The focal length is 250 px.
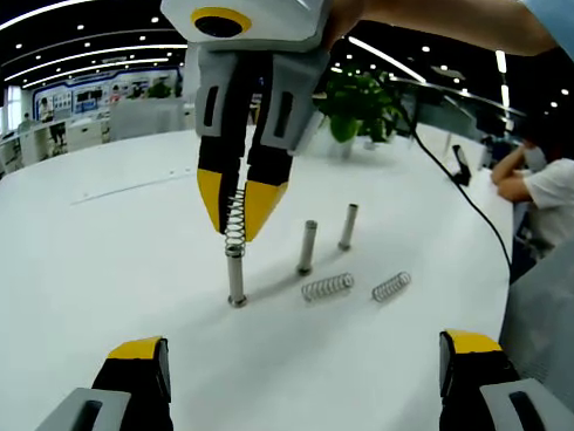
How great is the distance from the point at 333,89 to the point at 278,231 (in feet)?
1.591

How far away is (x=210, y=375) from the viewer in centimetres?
14.5

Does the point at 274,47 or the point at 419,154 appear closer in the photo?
the point at 274,47

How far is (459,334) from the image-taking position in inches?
3.21

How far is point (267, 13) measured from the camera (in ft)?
0.261

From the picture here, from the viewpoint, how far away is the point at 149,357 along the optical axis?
0.076 meters

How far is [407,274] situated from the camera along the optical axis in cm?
24.9

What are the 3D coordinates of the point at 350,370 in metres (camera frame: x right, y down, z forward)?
(0.047, 0.117, 0.157)

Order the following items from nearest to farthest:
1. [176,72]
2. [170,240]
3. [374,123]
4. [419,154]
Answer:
[170,240]
[374,123]
[419,154]
[176,72]

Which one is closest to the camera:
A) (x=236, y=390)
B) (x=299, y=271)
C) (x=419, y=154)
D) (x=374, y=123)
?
(x=236, y=390)

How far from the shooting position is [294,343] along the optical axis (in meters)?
0.179

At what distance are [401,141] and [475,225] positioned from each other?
4.094 ft

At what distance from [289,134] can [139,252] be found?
9.05 inches

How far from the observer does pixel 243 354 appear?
166 mm

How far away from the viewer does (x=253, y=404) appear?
0.129m

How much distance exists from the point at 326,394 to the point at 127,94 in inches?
272.18

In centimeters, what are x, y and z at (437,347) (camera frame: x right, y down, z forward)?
(13.5, 11.9, 17.1)

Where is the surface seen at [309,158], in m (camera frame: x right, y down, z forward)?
(0.064, -0.161, 0.689)

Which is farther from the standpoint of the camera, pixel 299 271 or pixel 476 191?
pixel 476 191

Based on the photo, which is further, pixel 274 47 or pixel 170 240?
pixel 170 240

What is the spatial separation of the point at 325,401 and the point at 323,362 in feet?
0.111

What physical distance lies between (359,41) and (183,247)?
238.10 inches

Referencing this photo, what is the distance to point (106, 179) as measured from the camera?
44.7 cm
